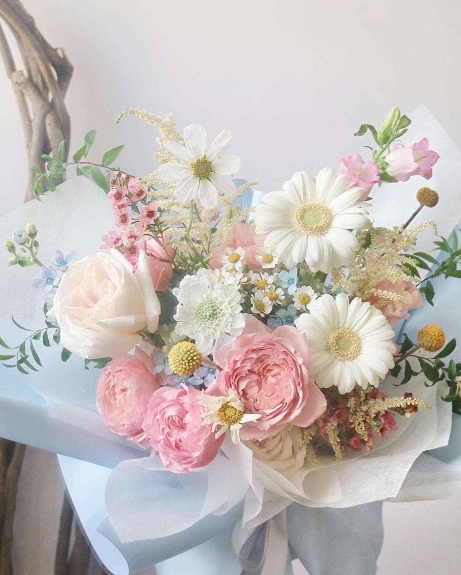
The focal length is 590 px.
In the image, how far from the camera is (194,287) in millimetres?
443

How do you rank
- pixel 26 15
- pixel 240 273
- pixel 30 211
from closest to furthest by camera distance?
1. pixel 240 273
2. pixel 30 211
3. pixel 26 15

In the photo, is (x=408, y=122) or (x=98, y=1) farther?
(x=98, y=1)

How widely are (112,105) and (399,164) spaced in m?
0.73

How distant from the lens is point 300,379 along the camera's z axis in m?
0.43

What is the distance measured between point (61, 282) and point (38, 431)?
13cm

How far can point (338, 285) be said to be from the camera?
475 millimetres

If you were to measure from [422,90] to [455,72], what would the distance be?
0.19 ft

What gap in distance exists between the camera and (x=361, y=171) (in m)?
0.47

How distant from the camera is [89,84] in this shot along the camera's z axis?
42.0 inches

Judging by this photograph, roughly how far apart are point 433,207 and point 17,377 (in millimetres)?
437

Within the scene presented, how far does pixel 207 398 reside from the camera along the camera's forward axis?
16.6 inches

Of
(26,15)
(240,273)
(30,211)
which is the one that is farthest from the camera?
(26,15)

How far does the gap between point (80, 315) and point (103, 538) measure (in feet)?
0.81

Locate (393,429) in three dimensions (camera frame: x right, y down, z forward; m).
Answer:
(0.14, 0.12, 0.50)

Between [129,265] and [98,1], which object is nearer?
[129,265]

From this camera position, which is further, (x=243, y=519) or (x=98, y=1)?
(x=98, y=1)

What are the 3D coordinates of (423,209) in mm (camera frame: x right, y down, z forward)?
(198, -80, 601)

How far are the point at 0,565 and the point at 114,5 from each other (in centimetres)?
101

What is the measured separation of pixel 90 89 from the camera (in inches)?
42.1

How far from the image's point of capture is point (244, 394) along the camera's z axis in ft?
1.44

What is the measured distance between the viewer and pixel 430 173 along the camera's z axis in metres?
0.48

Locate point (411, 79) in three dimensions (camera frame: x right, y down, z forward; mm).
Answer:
(316, -362, 1034)
